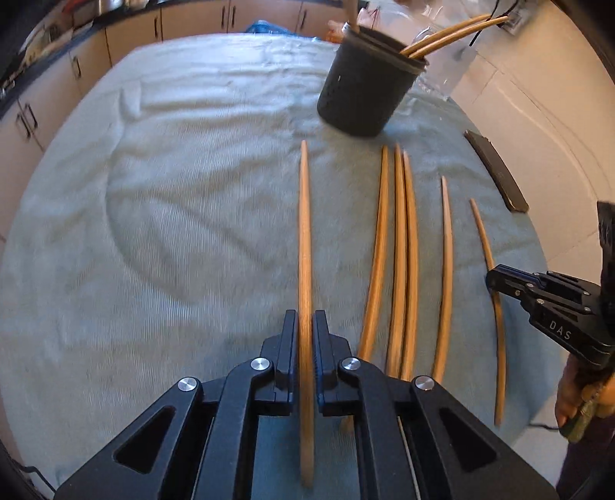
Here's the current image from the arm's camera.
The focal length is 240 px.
the surface at (190, 156) depth estimate: 6 inches
depth to the surface at (243, 191): 6 inches
the surface at (186, 307) depth from viewpoint: 4 inches
farther item, the surface at (401, 360) vs the surface at (378, 379): The surface at (401, 360)
the surface at (341, 381) observed depth: 3 inches
viewer distance to the surface at (263, 275): 5 inches
